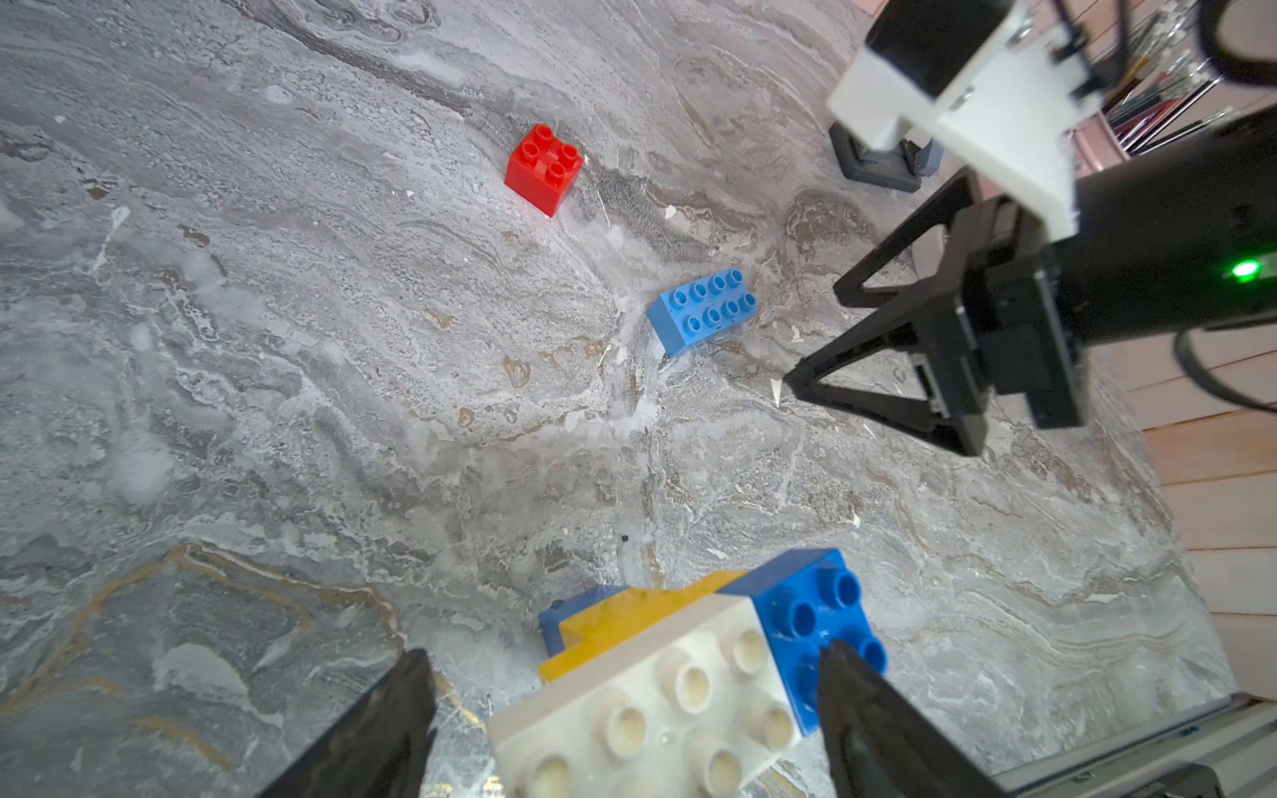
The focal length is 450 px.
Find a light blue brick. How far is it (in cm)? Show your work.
Location: (707, 306)
Endpoints: (689, 282), (715, 334)
Size in pixels = √((715 - 689)² + (334 - 282)²) = 58 px
Real size ≈ 3.1 cm
Distance = focal length · real size / size in pixels = 450 · 3.1 / 58 = 24.1 cm
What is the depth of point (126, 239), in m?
0.175
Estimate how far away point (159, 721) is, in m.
0.141
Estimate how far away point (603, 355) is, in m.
0.245
